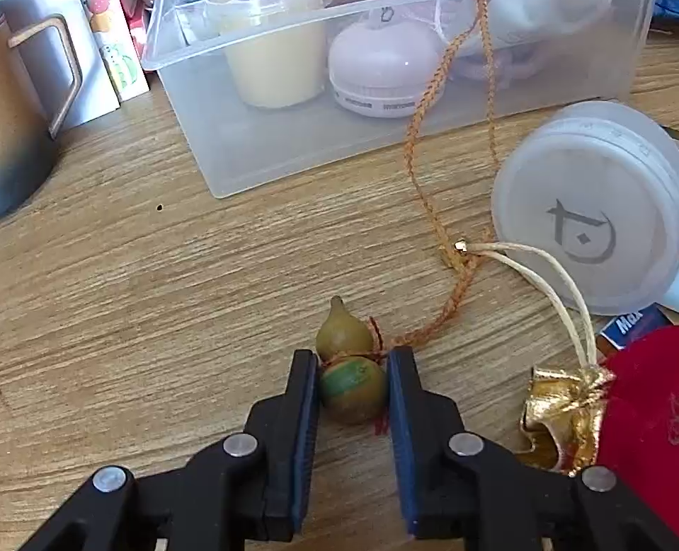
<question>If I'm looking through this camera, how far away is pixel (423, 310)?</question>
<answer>14.4cm</answer>
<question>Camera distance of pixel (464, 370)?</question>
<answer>12.9cm</answer>
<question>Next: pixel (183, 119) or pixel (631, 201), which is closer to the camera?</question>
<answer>pixel (631, 201)</answer>
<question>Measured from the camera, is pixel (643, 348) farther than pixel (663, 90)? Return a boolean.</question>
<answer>false</answer>
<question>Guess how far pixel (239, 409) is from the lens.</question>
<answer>12.8cm</answer>
